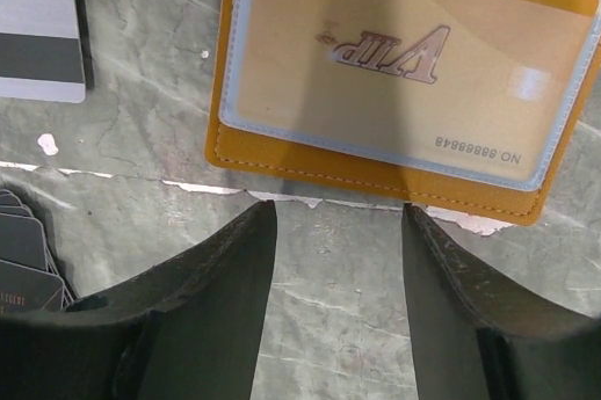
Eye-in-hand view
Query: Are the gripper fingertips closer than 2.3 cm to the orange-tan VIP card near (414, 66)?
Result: no
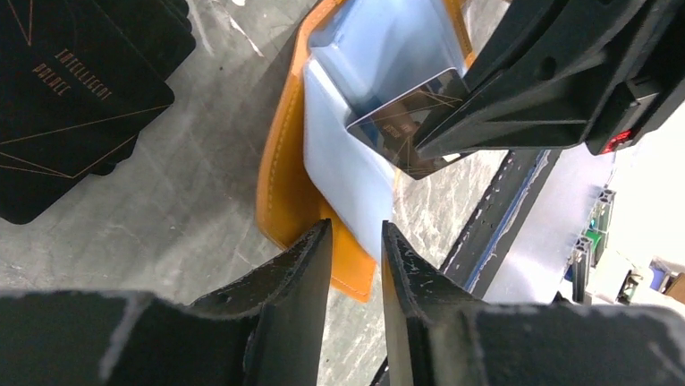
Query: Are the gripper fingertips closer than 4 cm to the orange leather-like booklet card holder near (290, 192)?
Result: yes
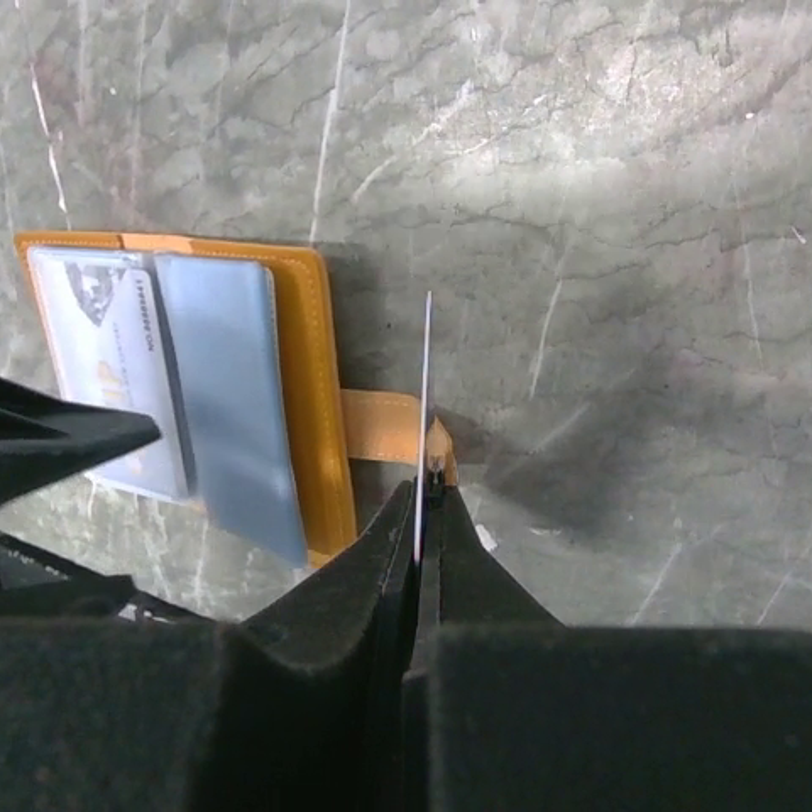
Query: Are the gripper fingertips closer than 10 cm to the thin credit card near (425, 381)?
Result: yes
